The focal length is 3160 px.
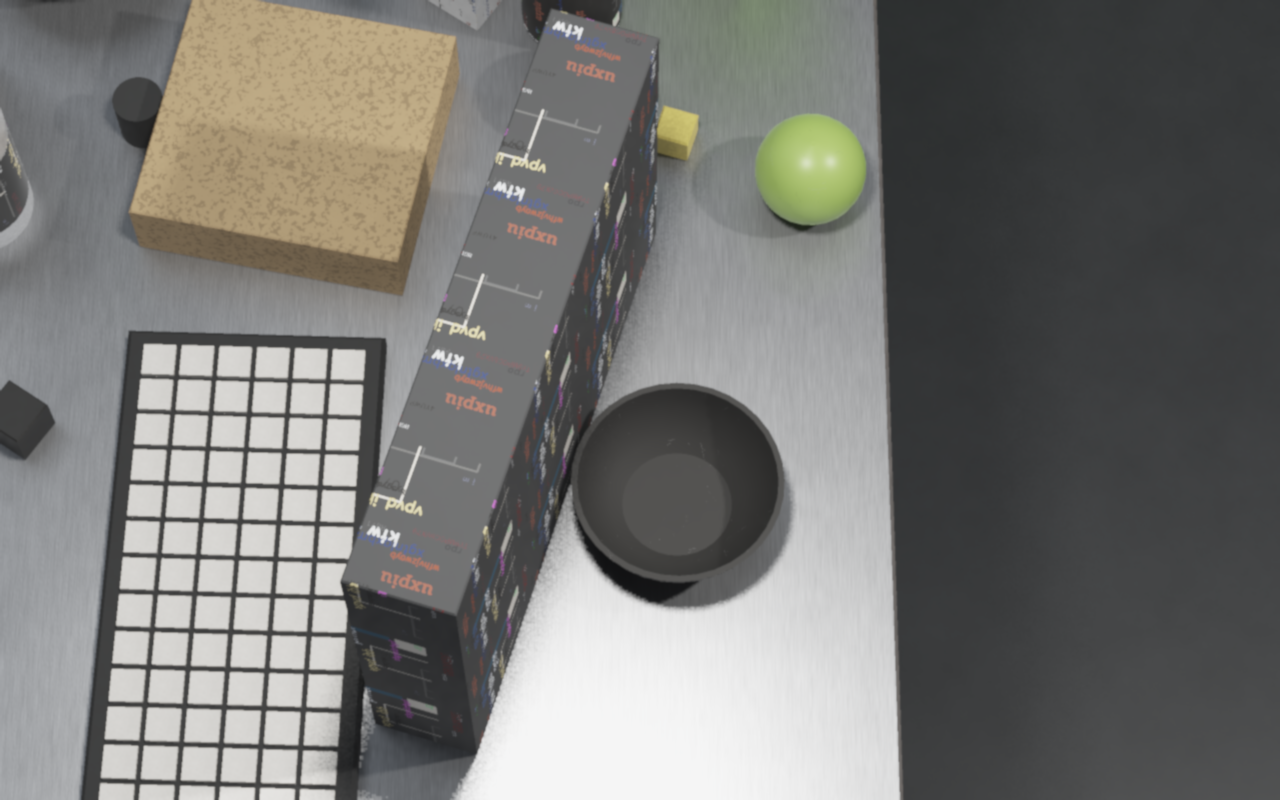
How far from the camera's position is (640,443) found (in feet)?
5.167

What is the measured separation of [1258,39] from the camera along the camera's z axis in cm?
251.9

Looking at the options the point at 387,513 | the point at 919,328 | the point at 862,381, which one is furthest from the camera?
the point at 919,328

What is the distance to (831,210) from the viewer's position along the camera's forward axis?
1600 mm

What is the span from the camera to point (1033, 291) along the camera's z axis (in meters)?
2.432

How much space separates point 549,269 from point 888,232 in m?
1.082

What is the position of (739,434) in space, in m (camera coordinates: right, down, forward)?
(0.049, 0.017, 1.566)

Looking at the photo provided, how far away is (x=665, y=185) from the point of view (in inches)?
64.68

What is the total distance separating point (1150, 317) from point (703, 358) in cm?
89.5

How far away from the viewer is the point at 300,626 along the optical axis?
1.530 metres

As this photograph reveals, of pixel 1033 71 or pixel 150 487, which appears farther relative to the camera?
pixel 1033 71

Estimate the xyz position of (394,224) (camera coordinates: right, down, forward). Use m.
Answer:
(-0.123, -0.088, 1.588)

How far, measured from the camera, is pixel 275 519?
5.090 feet

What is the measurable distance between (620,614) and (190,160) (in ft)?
1.044

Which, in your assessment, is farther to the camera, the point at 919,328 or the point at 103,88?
the point at 919,328

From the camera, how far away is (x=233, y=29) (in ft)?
5.351

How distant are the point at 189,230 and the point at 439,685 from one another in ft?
0.988
